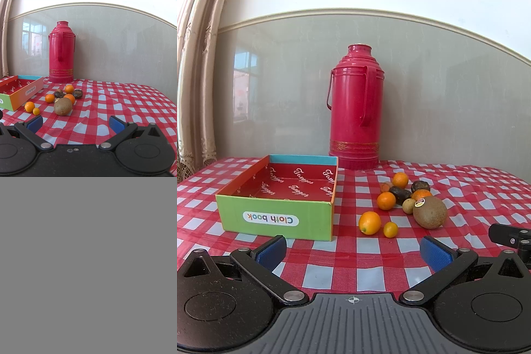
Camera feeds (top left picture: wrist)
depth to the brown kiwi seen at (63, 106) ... 27 cm
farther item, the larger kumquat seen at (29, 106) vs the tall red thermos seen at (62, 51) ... the tall red thermos
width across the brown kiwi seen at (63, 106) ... 5 cm
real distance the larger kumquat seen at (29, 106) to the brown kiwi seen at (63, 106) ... 10 cm
